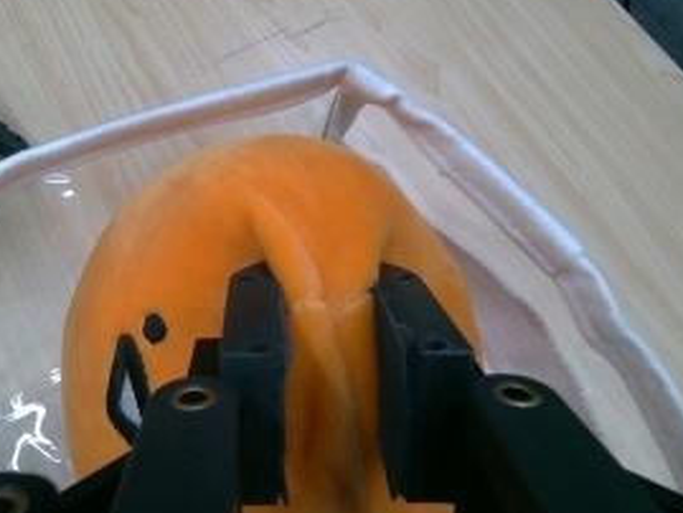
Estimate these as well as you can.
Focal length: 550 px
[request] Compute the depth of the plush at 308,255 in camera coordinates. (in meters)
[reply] 0.094 m.
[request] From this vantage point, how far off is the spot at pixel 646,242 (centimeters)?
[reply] 39.4 cm.
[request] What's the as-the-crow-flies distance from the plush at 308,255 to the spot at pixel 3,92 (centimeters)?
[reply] 35.8 cm.
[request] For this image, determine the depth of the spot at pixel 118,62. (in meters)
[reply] 0.372 m.
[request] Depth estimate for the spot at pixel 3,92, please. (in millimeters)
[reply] 350 mm.
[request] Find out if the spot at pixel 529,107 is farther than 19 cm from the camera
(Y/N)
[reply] Y.
